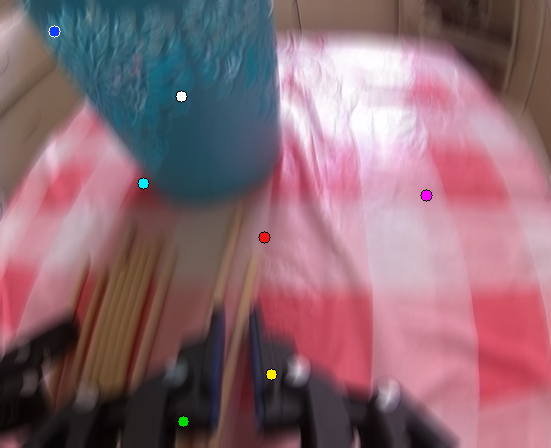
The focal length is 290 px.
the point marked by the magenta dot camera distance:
15.7 cm
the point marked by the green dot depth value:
6.0 cm
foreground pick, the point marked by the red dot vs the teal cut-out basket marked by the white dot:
the teal cut-out basket marked by the white dot
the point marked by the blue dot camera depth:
7.2 cm
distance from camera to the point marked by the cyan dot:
19.5 cm
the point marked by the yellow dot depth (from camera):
7.6 cm
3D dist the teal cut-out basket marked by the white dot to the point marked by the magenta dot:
14.4 cm
